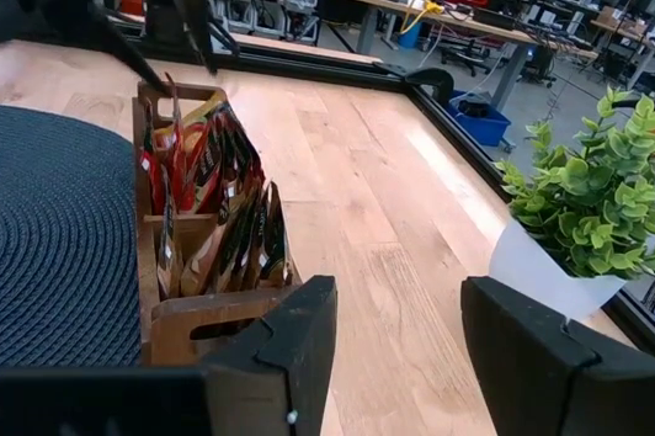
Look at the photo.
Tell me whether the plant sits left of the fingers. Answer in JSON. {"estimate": false}
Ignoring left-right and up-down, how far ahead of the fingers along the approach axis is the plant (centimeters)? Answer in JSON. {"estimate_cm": 12.4}
